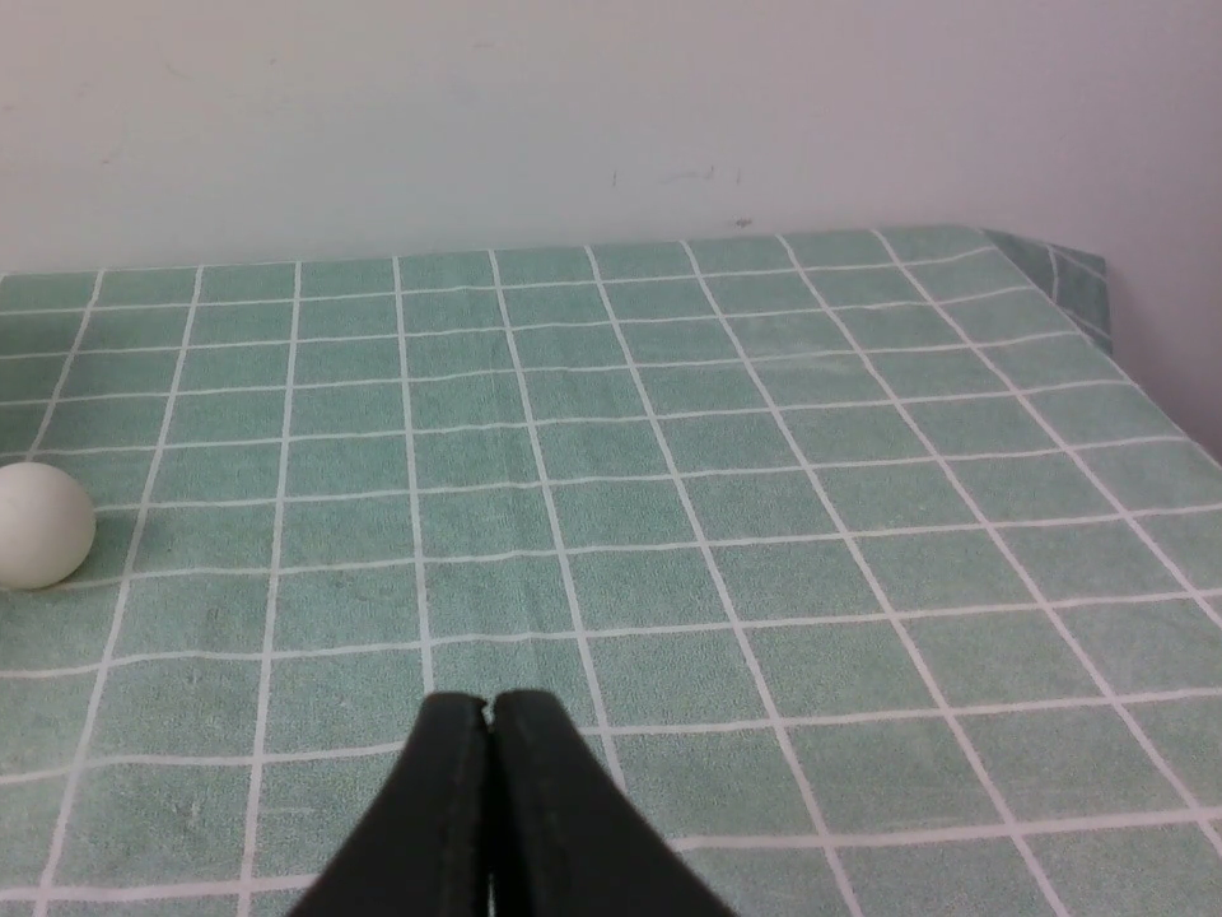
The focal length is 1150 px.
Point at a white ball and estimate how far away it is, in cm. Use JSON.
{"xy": [27, 520], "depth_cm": 36.2}
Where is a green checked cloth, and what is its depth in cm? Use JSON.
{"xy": [758, 488], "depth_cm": 41.7}
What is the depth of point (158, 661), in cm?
35.4
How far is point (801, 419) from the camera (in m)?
0.45
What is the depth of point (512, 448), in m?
0.44
